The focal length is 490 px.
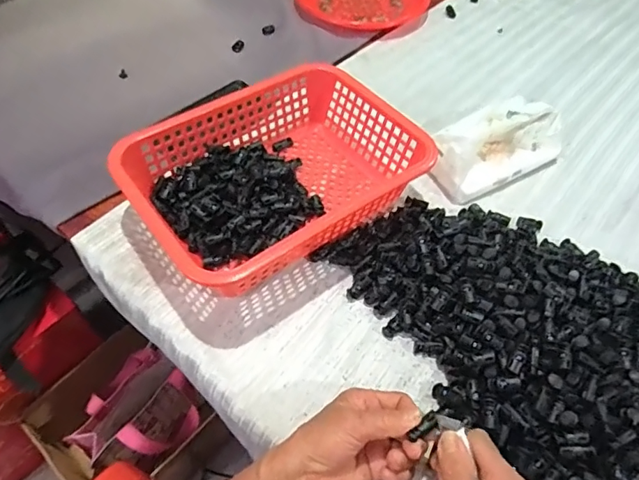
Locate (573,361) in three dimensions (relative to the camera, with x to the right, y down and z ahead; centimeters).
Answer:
(21.8, 10.4, 41.8)

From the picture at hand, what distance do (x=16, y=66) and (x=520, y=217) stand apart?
657mm

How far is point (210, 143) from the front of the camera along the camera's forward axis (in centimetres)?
56.1

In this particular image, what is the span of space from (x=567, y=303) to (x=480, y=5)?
60.5 cm

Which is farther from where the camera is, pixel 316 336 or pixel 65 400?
pixel 65 400

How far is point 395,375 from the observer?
0.450 meters

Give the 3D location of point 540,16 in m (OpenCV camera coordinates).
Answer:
(0.373, -0.378, 0.825)

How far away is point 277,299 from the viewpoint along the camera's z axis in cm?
48.9

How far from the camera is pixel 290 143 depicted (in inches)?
24.18

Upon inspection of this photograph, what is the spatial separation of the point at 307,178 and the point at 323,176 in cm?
2.0

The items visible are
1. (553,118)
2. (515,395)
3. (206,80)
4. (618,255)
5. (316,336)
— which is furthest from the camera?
(206,80)

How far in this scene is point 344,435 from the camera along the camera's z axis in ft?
1.175

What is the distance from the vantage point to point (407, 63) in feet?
2.416

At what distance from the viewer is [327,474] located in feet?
1.184

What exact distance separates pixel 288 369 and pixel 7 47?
581mm

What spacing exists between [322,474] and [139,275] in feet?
0.871

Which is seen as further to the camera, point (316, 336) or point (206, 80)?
point (206, 80)

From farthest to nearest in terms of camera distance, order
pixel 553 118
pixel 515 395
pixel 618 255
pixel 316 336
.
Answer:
1. pixel 553 118
2. pixel 618 255
3. pixel 316 336
4. pixel 515 395

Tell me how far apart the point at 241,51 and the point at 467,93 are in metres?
0.341

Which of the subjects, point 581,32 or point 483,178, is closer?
point 483,178

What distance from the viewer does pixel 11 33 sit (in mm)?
681

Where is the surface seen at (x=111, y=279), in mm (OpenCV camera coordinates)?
(-210, 40, 495)

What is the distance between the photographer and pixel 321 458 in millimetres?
358
